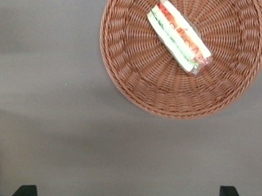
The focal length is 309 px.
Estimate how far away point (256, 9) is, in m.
0.524
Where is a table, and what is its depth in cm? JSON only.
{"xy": [56, 135], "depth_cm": 64.0}
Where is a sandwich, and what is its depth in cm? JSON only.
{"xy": [179, 36], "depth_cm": 49.3}
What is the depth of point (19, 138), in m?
0.643
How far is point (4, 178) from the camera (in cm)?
66.6
